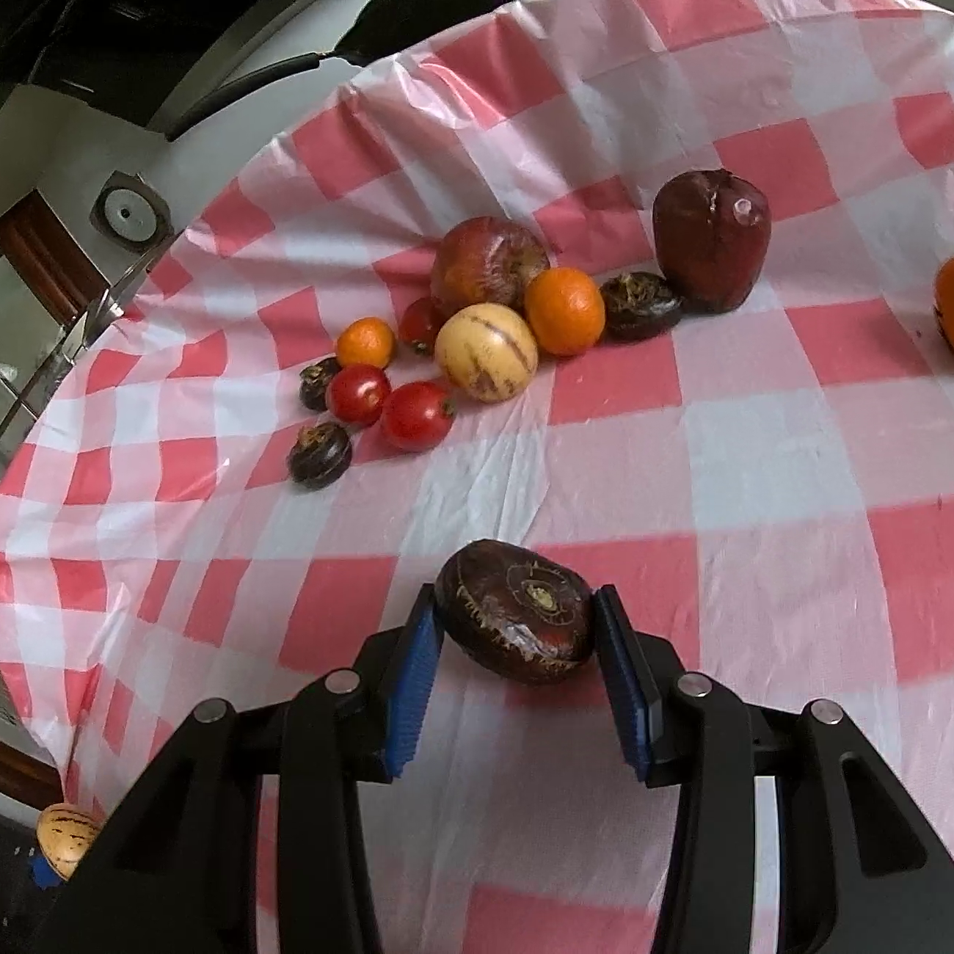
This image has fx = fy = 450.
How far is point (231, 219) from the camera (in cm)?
22.9
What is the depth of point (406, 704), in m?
0.077
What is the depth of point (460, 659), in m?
0.140
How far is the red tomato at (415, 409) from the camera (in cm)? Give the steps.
Actual size ~ 3.2 cm
Endpoints: (405, 384), (430, 448)
Size in the image = sqrt((430 - 405)**2 + (448 - 384)**2) = 69 px
Distance from the camera = focal length * actual size / size in the image = 450 * 3.2 / 69 = 20.9 cm
